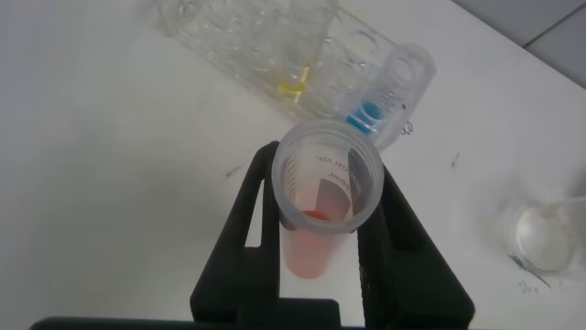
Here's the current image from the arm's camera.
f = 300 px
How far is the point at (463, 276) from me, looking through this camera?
I'd say 28.4cm.
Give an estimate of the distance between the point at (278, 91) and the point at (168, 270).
Approximately 19.3cm.
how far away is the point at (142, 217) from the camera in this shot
About 25.4cm from the camera.
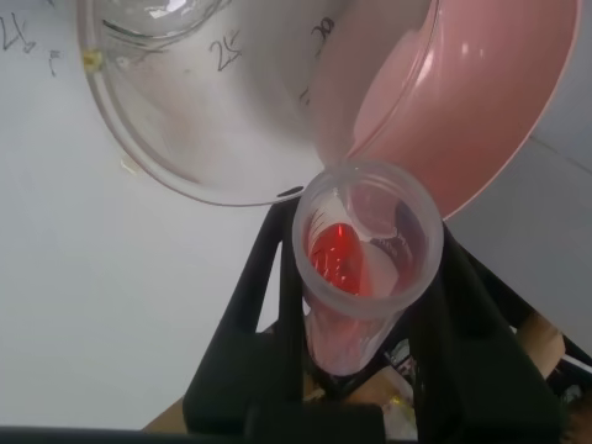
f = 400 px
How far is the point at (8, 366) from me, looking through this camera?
I'd say 23.7cm.
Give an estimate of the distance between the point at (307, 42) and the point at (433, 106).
Approximately 9.8cm.
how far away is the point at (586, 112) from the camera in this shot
About 29.9cm from the camera.
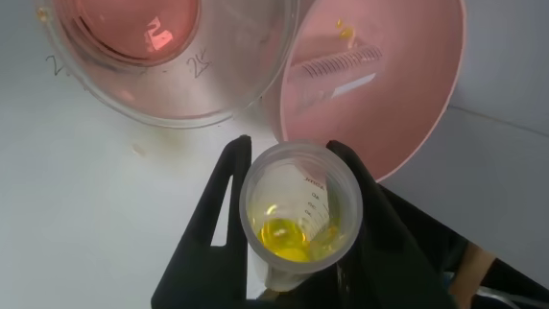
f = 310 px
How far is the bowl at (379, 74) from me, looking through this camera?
I'd say 25.3cm.
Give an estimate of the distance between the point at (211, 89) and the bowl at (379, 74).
Approximately 13.4cm.
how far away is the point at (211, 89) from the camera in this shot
About 21.8cm from the camera.
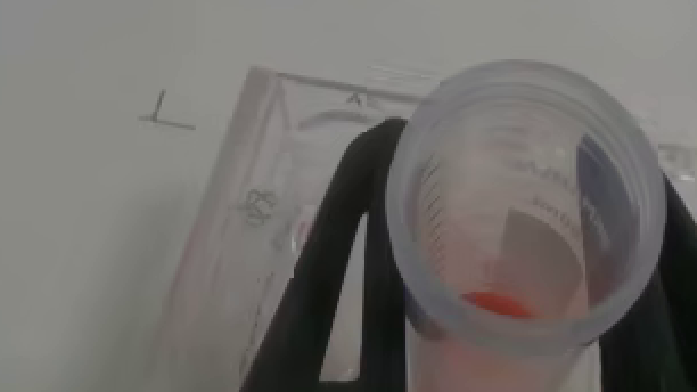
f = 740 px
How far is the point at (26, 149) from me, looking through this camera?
I'd say 24.9cm.
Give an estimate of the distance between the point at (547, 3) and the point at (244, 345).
Approximately 16.5cm.
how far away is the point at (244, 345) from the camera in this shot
About 21.6cm from the camera.
